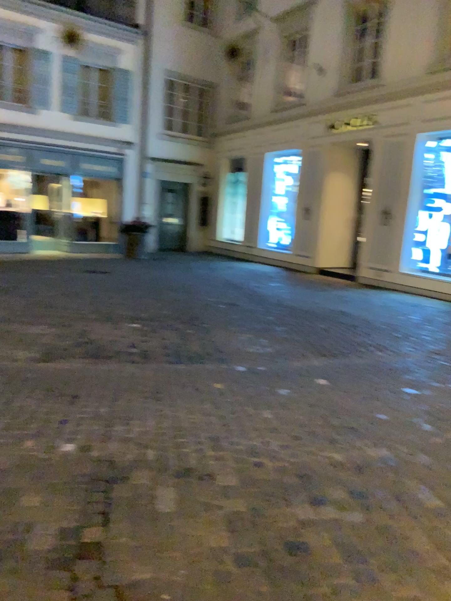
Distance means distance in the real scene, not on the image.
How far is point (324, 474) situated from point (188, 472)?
706mm

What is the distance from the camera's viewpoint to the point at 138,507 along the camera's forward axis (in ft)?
7.34

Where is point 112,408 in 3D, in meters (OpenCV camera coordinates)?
(-0.74, 0.76, 3.30)

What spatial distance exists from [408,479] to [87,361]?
2753mm

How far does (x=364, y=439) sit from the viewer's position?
3.04m

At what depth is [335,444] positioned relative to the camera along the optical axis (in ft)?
9.70

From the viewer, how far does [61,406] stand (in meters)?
3.29

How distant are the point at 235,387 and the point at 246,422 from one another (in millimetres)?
674

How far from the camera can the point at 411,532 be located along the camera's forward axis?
2.15 metres

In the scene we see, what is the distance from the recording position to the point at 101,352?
180 inches

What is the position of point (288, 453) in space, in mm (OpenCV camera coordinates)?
(362, 896, 2809)

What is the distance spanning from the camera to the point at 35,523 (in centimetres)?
208

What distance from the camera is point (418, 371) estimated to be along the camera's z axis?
440cm

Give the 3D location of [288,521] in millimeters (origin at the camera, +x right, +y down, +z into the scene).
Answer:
(283, 1000, 2197)

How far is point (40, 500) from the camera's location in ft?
7.36

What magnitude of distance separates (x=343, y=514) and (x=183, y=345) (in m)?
2.92

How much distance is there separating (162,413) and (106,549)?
4.32ft
